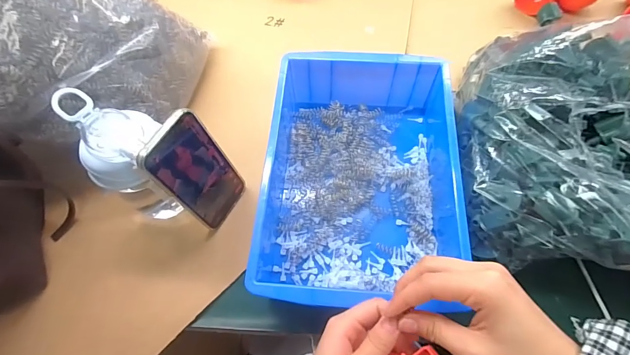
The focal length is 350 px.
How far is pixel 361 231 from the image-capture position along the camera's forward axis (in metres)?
0.412

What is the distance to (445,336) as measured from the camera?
23.9cm

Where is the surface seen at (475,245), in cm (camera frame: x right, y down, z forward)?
(17.5, 7.4, 38.1)

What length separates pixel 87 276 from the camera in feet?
1.297

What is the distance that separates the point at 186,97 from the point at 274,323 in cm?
32.7

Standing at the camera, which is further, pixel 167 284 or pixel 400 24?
pixel 400 24

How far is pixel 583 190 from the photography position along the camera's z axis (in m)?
0.336

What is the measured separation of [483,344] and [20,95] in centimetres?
47.1

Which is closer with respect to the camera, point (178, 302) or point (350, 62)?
point (178, 302)

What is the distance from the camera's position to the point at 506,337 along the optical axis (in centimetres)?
21.5

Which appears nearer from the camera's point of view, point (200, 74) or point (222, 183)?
point (222, 183)

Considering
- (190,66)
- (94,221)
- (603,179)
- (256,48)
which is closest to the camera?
(603,179)

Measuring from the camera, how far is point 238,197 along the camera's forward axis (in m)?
0.442

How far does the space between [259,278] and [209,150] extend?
15.1 cm

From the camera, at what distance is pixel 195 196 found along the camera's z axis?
0.379 m

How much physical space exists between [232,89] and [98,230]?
10.32 inches

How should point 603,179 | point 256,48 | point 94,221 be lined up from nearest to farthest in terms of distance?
point 603,179, point 94,221, point 256,48

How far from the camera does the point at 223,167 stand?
0.404 metres

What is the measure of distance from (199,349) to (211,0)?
0.584 metres

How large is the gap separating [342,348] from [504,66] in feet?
1.158

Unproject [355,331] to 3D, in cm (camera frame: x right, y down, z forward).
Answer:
(3.2, 11.9, 27.0)

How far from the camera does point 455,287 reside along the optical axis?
0.231 m

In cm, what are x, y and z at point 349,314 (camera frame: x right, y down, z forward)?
(2.8, 10.8, 27.7)
